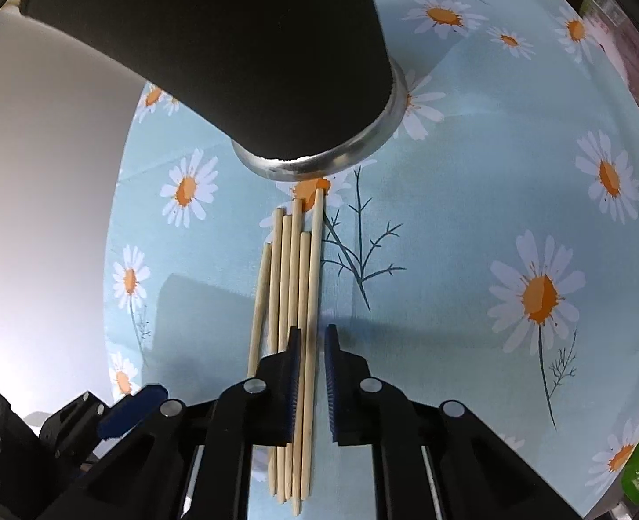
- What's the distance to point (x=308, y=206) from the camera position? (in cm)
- Estimated at 14.6 cm.
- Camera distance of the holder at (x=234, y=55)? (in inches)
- 2.5 in, roughly.
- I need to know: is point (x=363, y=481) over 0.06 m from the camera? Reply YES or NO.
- YES
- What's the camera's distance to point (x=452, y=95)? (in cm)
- Somewhere near 12.2 cm.
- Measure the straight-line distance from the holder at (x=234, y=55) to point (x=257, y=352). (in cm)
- My estimate is 14.5 cm.
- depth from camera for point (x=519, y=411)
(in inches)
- It's 3.8 in away.
